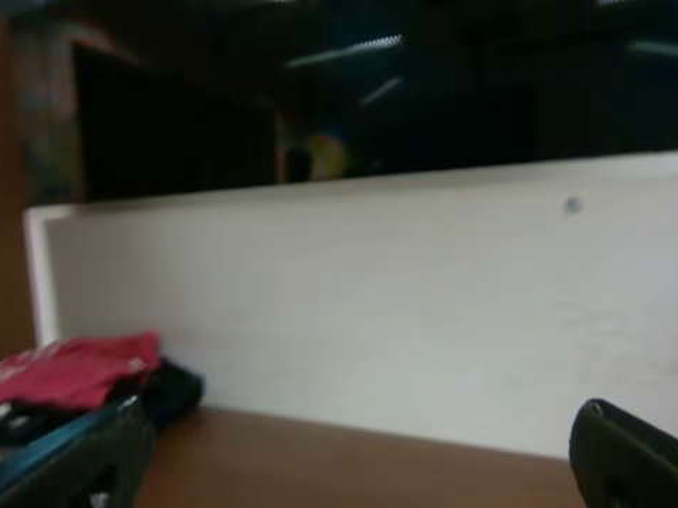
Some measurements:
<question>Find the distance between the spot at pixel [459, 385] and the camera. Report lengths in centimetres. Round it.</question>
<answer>64 cm</answer>
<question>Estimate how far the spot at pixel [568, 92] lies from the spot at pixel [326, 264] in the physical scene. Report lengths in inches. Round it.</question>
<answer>17 in</answer>
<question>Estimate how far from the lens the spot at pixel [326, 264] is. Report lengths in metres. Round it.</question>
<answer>0.72 m</answer>
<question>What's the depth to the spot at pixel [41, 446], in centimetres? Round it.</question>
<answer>7 cm</answer>
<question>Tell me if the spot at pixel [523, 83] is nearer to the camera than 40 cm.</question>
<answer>No</answer>
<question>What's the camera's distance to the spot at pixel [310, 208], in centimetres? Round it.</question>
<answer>72 cm</answer>
